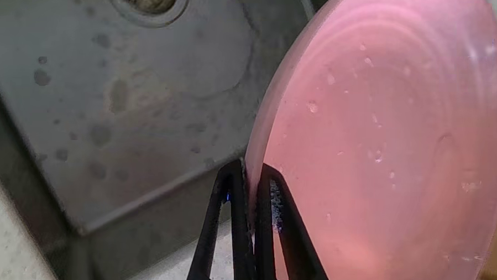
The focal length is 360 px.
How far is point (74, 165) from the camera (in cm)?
46.6
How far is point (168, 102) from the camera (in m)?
0.512
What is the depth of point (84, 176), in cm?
47.2
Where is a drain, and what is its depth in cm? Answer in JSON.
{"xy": [151, 5], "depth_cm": 49.8}
